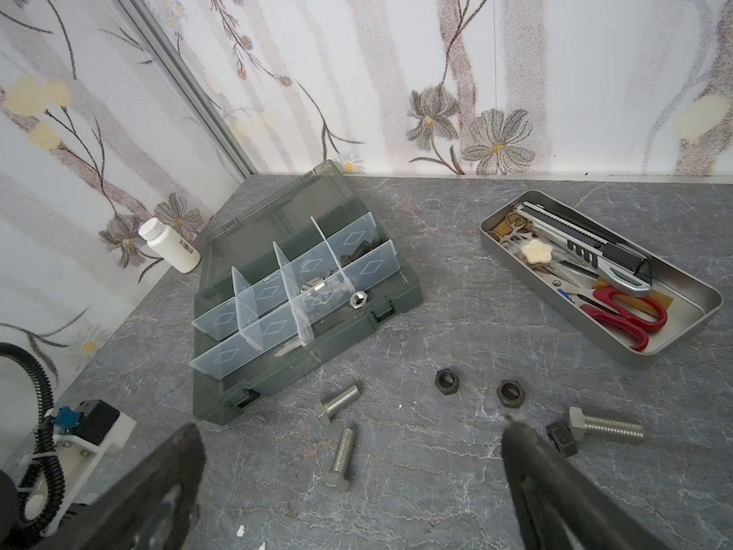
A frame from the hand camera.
- Told to pick the object farther right in the photo, which should the robot choose: the larger silver screw located at 613,428 or the nut located at 445,379?
= the larger silver screw
- If the gripper slid straight sideways into the larger silver screw located at 613,428, which side of the larger silver screw located at 613,428, as the camera sees it, would not take the hit, right or left?
= right
